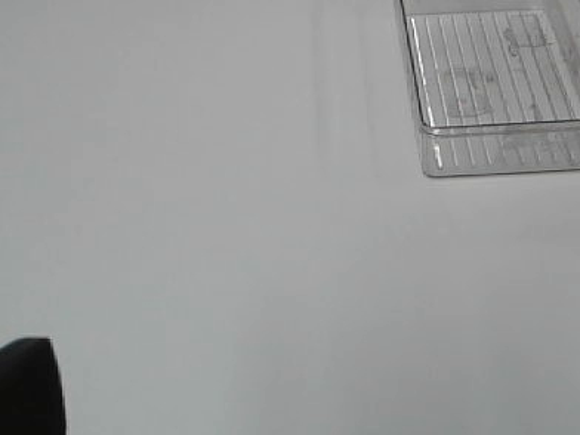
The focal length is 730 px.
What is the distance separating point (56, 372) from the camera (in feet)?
0.410

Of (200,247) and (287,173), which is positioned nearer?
(200,247)

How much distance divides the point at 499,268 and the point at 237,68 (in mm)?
251

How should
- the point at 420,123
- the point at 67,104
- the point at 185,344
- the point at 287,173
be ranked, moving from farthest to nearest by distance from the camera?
the point at 67,104 → the point at 287,173 → the point at 420,123 → the point at 185,344

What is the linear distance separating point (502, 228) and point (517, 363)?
3.59 inches

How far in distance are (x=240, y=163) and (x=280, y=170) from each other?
0.091ft

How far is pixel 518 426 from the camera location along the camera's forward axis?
1.195 feet

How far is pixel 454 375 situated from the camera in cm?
38.4

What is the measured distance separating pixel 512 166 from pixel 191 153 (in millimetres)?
214

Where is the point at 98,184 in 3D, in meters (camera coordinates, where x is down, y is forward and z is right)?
(-0.022, 0.488, -0.124)

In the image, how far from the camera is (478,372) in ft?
1.260

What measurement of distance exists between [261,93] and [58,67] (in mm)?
157

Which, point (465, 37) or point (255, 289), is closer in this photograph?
point (255, 289)

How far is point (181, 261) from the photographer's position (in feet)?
1.457

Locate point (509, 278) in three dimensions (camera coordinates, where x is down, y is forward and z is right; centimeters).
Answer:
(3.6, 41.9, 12.8)

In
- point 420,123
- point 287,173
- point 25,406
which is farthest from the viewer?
point 287,173

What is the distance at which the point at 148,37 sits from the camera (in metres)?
0.580

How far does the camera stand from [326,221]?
45.6 centimetres

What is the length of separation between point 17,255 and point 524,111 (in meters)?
0.345

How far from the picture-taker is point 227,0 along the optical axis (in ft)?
1.982

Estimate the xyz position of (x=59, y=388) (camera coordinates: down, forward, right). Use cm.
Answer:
(2.8, 12.6, -3.7)

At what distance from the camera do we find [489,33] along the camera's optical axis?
56.0cm
